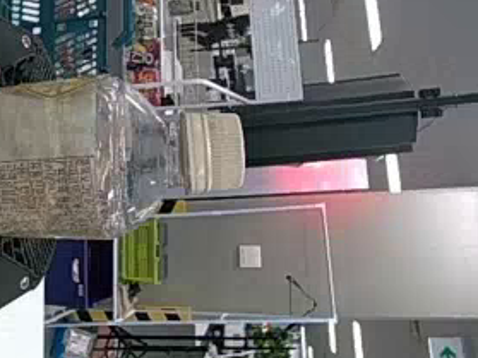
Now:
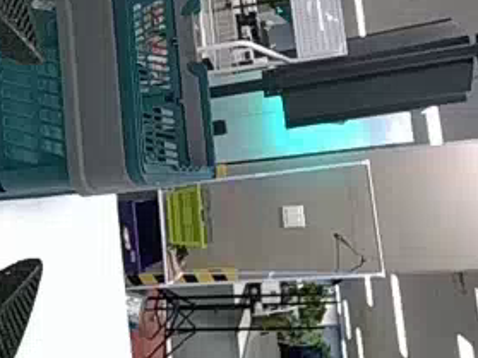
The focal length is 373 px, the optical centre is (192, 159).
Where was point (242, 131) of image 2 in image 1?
hidden
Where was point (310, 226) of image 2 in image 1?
[266, 268]
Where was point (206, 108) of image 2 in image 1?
hidden
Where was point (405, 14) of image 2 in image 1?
[368, 67]
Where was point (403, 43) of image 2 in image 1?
[355, 93]
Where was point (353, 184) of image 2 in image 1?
[309, 226]
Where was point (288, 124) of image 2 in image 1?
[248, 162]
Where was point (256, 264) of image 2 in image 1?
[209, 305]
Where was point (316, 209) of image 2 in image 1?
[272, 250]
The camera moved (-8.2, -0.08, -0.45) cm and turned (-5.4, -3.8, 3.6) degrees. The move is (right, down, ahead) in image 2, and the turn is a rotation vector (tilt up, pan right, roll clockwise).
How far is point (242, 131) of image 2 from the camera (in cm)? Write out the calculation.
Same point in image 1: hidden, so can't triangulate
Depth: about 232.0 cm
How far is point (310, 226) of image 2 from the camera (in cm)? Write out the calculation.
Same point in image 1: (266, 268)
Lens distortion: small
Without the rotation = (266, 268) rotated by (5.4, 3.8, -3.6) degrees = (296, 227)
Disparity in x = 296 - 310 = -14 px
Pixels from centre = 296 - 192 = 104 px
Depth = (focal length * move right - pixels from centre * move ahead) / disparity = (373 * (-8.2) - 104 * (-0.45)) / (-14) = (-3058.6 - (-46.8)) / (-14) = -3011.8 / (-14) = 215.1 cm
